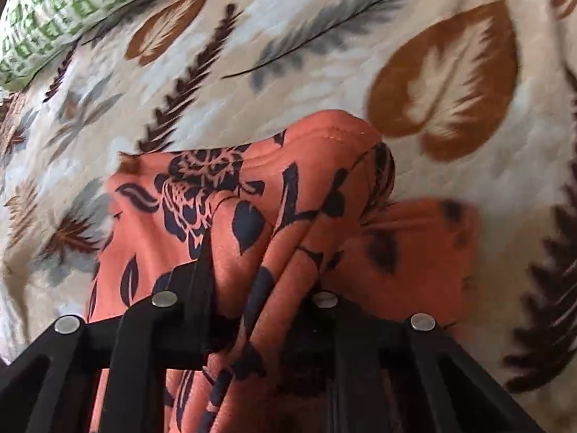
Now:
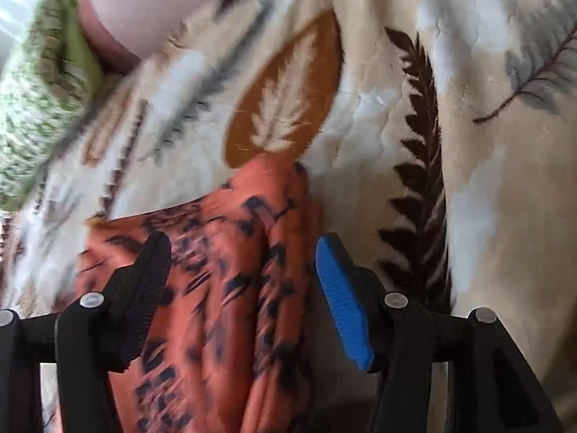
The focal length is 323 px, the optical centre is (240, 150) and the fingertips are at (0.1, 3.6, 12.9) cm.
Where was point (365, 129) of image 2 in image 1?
[536, 155]
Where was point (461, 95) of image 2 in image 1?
out of view
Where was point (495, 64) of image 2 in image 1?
out of view
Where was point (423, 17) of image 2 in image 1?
out of view
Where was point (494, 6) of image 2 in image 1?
out of view
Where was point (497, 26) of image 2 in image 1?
out of view
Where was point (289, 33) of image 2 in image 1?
[460, 5]
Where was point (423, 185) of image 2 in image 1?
[573, 231]
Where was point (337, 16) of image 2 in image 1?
[511, 16]
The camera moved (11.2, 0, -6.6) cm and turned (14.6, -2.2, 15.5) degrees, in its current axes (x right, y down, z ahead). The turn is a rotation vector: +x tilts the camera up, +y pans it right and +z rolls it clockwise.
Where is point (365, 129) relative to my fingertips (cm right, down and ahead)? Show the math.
Same point in image 1: (536, 155)
Lens distortion: too large to triangulate
Depth by eye ~ 20.0 cm
Right of the camera ~ 8.3 cm
Down from the camera ~ -1.4 cm
From the fingertips = (right, down, depth) - fingertips = (8.3, -1.4, 20.0) - (0.1, 3.6, 12.9) = (8.2, -5.0, 7.1) cm
Between the fingers? no
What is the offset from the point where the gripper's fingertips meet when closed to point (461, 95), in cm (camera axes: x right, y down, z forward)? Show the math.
Same point in image 1: out of view, so can't triangulate
Depth by eye ~ 14.6 cm
Right of the camera ~ 12.2 cm
Down from the camera ~ -3.1 cm
From the fingertips = (right, down, depth) - fingertips = (12.2, -3.1, 14.6) - (0.1, 3.6, 12.9) = (12.1, -6.7, 1.7) cm
Between the fingers? no
